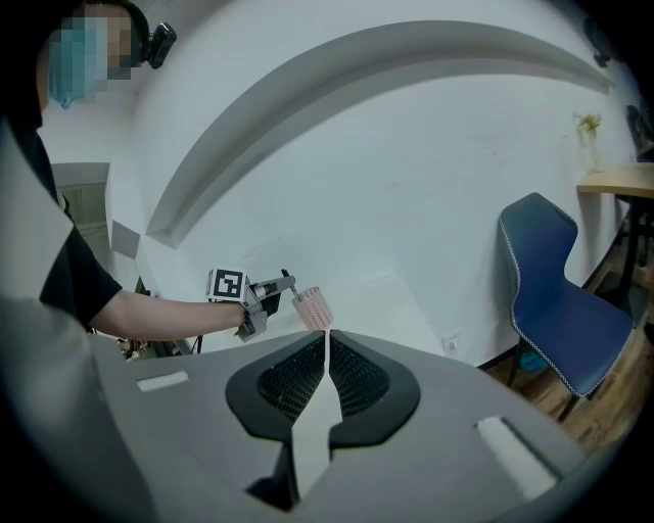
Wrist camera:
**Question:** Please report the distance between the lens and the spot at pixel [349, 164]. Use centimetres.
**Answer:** I'd say 44.3 cm.

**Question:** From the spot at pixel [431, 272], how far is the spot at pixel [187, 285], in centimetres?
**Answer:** It's about 125.9 cm.

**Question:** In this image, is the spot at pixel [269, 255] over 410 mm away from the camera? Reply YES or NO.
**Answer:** YES

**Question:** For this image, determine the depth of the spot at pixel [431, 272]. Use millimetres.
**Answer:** The spot at pixel [431, 272] sits about 463 mm away.

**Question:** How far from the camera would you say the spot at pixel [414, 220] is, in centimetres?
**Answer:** Around 44.0 cm.

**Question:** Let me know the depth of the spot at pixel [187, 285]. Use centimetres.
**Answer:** Maybe 74.8 cm.

